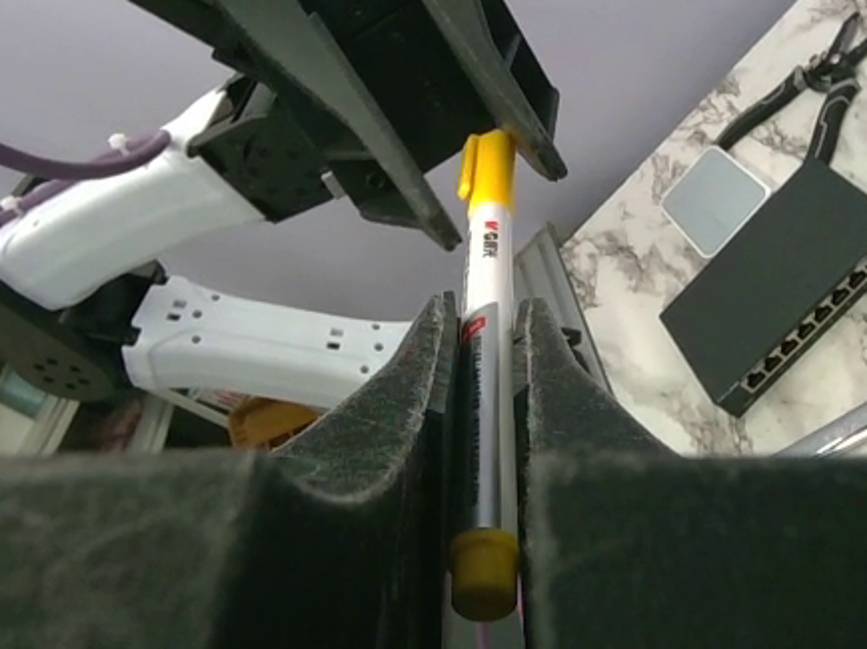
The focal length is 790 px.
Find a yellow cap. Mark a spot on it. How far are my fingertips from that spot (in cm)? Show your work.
Where the fingertips would meet: pixel (500, 314), depth ≈ 14.9 cm
Yellow cap: pixel (482, 554), depth ≈ 9.6 cm
Ahead = object depth - fingertip depth = 9.6 - 14.9 = -5.3 cm
Right of the fingertips ≈ 0.0 cm
Down from the fingertips ≈ 2.3 cm
Total distance = sqrt(ahead^2 + right^2 + down^2) = sqrt((-5.3)^2 + 0.0^2 + 2.3^2) = 5.8 cm
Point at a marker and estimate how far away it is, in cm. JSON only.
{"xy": [482, 434], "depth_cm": 10.8}
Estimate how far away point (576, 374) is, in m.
0.10
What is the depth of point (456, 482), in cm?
10.0
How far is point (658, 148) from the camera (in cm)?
74.4
